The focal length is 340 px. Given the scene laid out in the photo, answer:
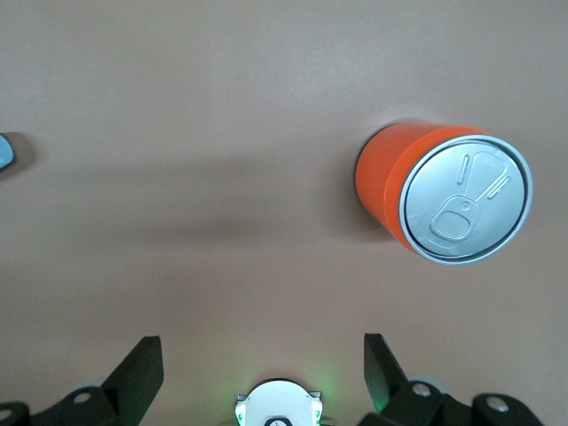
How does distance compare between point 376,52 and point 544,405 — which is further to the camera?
point 544,405

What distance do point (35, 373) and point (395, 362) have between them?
2.829 ft

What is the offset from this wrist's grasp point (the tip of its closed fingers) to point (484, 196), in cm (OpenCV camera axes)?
(25.3, -8.2, 25.4)

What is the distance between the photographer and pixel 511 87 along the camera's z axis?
569 millimetres

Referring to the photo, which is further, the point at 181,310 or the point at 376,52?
the point at 181,310

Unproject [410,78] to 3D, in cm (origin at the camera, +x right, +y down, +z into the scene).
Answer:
(20.4, -22.3, 56.1)

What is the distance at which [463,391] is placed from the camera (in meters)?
0.753

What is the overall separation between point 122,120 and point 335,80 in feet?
1.176

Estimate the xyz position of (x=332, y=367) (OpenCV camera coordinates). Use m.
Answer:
(0.098, 0.326, 0.727)

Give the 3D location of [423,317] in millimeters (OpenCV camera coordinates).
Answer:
(280, 209, 696)

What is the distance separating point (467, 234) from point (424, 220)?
0.197 ft

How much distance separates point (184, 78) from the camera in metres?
0.552

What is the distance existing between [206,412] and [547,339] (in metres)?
0.748

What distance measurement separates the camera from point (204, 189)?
1.989 feet

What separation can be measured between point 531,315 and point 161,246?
75.4cm

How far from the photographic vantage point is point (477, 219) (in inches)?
16.79

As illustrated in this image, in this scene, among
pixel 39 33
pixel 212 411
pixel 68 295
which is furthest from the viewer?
pixel 212 411

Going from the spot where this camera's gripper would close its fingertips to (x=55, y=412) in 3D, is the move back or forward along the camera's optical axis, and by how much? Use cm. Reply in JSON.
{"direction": "back", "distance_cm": 6.2}

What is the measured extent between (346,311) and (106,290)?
47.0cm

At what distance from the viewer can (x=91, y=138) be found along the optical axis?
0.575m

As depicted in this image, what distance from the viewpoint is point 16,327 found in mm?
678

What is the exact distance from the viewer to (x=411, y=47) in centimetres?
54.7

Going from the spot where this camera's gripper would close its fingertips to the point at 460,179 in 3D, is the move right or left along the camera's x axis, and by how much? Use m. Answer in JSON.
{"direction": "right", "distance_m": 0.220}

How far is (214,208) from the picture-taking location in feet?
2.023

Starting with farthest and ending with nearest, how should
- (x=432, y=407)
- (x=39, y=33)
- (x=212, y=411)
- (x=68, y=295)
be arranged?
(x=212, y=411)
(x=68, y=295)
(x=39, y=33)
(x=432, y=407)

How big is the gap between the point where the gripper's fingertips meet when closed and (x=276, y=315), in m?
0.541

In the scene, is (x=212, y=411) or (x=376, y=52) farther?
(x=212, y=411)
